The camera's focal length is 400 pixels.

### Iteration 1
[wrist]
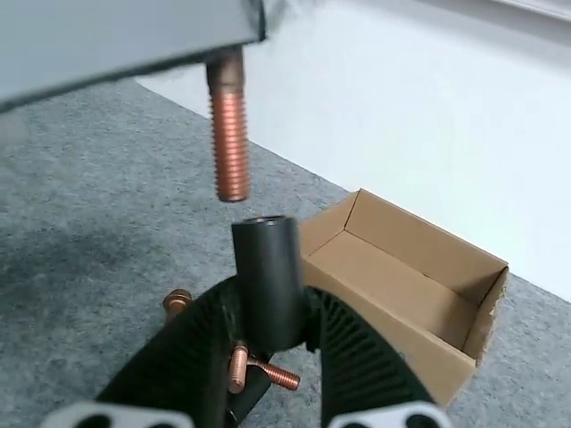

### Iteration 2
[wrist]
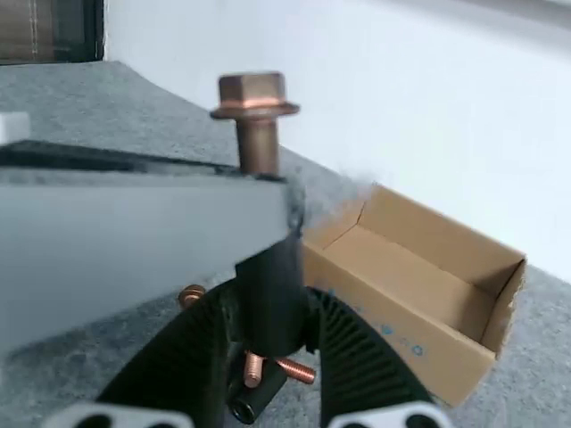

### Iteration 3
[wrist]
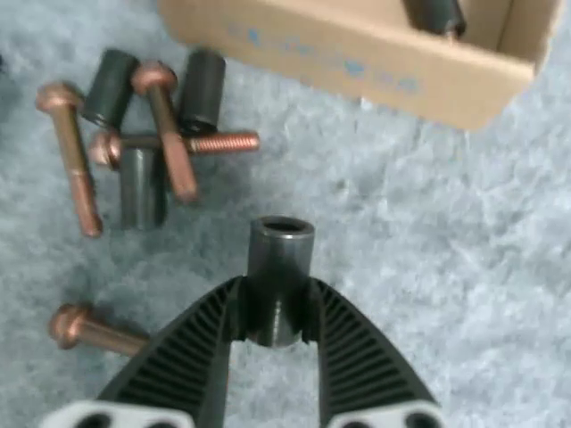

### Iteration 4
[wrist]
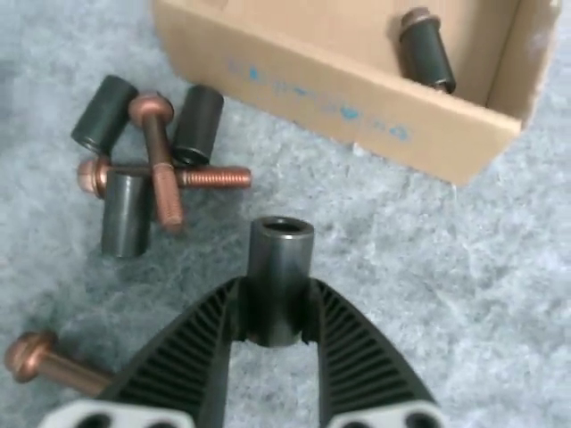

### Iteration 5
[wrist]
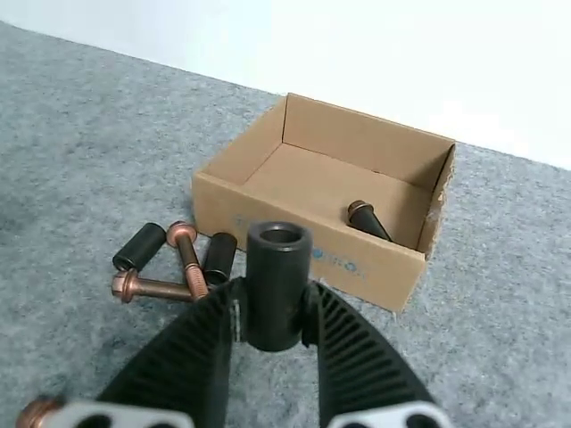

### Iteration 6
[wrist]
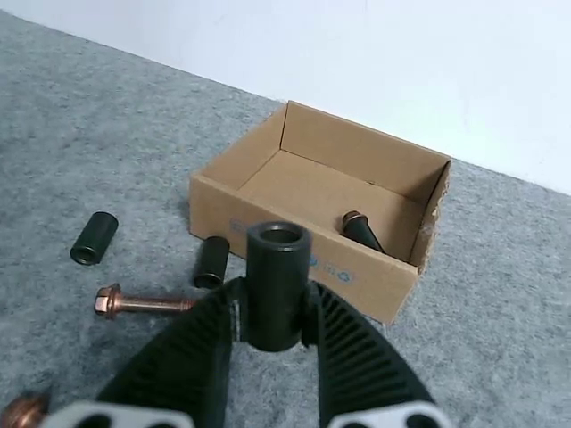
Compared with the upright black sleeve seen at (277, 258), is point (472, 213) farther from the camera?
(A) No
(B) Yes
B
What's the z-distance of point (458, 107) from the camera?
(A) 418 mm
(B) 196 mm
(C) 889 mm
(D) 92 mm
A
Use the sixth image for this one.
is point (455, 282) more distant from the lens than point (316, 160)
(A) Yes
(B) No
B
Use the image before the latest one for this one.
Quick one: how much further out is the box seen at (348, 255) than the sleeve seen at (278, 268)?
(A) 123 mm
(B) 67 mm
A
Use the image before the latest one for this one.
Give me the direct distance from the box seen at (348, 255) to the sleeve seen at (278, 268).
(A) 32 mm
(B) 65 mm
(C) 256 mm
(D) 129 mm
D
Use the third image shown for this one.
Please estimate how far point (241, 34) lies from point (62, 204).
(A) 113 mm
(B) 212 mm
A
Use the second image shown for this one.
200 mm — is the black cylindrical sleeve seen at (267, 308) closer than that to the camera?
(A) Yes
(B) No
A
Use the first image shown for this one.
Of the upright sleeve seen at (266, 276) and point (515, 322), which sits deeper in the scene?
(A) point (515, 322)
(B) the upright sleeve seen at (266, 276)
A
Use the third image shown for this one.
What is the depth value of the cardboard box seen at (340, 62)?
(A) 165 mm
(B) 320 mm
A
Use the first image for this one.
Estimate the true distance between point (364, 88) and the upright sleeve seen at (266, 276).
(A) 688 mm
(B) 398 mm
B
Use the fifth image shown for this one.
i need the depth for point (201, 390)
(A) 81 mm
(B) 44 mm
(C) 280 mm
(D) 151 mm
A
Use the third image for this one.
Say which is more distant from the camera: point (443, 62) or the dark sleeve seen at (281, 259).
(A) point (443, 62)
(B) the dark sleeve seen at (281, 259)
A
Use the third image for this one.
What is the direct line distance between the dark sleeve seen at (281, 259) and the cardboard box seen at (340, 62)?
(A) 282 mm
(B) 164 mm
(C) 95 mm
C
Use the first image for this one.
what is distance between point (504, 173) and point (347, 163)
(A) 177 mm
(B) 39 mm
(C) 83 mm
A
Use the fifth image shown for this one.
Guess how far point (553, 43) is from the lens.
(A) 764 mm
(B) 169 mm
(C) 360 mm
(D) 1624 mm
C
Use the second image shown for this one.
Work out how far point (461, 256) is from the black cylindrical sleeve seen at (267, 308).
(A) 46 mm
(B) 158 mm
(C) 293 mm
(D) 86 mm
C
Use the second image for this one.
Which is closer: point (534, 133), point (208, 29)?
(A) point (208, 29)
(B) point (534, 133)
B
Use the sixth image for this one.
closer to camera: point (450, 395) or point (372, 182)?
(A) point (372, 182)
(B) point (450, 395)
B
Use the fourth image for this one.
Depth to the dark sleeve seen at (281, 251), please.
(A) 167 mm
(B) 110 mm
B
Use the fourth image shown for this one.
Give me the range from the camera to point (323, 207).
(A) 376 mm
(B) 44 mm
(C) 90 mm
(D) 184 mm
D
